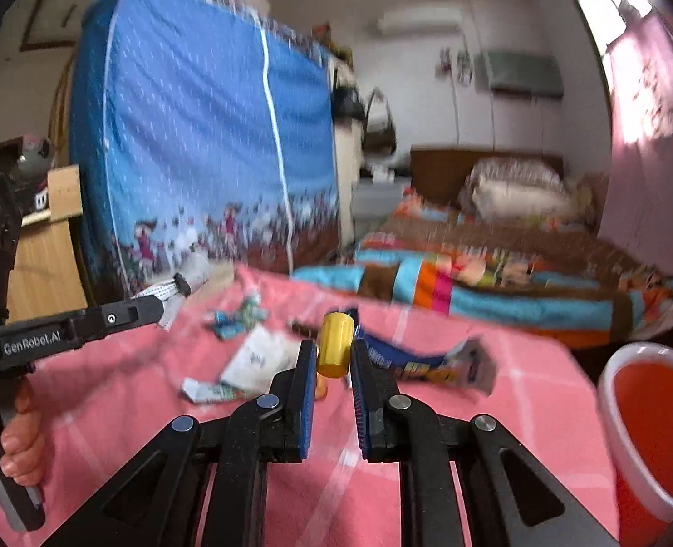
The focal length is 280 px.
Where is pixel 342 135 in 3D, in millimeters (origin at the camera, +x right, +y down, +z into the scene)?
(54, -1057, 1964)

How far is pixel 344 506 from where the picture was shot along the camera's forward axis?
0.314ft

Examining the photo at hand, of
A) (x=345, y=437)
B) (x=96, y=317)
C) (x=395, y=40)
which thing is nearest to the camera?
(x=96, y=317)

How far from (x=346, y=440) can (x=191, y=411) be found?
0.353 feet

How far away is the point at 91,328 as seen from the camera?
0.319 ft

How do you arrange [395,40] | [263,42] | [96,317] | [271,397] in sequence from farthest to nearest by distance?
[395,40], [263,42], [96,317], [271,397]

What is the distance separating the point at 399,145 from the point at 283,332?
2.468 meters

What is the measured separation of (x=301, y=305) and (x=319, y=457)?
21.3cm

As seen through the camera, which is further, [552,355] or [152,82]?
[152,82]

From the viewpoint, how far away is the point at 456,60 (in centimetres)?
180.1

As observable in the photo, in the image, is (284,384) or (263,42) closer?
(284,384)

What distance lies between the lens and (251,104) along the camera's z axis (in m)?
0.981

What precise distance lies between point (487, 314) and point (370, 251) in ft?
1.608

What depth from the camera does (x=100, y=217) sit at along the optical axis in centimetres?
58.9

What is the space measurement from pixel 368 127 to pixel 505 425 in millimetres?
2597

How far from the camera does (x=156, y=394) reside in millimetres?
170

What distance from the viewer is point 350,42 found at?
2.100 metres

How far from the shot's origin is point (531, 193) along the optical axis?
1486mm

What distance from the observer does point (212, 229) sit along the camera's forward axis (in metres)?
0.888

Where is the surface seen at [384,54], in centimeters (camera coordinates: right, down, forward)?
(47.5, -208.6, 203.9)

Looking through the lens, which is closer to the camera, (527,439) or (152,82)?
(527,439)

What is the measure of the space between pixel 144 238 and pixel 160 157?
0.823 feet

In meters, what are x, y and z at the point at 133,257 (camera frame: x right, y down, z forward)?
(-0.581, -0.049, 0.647)
